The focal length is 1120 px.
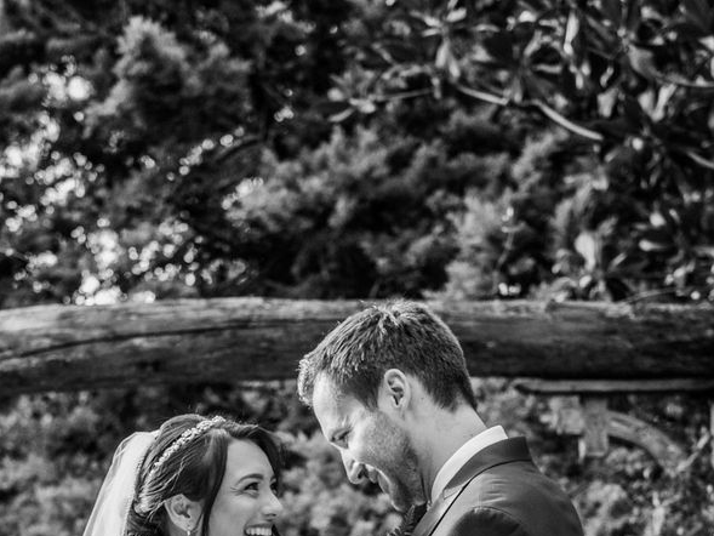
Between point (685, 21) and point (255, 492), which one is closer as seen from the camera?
point (255, 492)

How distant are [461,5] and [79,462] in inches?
174

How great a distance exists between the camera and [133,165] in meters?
9.00

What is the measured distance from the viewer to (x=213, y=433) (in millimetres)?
3636

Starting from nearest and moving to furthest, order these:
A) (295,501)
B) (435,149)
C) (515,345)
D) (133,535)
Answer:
(133,535), (515,345), (295,501), (435,149)

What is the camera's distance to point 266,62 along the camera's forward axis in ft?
30.4

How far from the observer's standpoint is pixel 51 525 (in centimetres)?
758

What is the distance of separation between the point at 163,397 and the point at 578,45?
3914 millimetres

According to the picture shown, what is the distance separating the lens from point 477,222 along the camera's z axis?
7.67 meters

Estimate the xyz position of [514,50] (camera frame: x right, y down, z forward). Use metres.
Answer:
(0.99, -1.36, 7.06)

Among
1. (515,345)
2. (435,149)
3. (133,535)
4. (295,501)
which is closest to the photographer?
(133,535)

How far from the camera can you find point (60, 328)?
524cm

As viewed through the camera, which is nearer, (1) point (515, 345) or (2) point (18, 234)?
(1) point (515, 345)

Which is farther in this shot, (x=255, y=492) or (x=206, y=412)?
(x=206, y=412)

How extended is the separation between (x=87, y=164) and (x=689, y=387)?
16.8 ft

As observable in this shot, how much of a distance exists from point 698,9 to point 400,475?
3.78 metres

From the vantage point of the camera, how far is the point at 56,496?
24.9ft

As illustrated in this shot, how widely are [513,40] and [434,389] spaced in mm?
4208

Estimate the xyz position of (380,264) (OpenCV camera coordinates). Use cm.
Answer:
(17, -2, 823)

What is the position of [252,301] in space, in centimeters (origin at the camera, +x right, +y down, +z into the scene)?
(-51, 16, 554)

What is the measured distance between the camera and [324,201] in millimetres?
8433

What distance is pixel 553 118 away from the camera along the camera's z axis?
679cm

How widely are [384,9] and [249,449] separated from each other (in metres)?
6.02
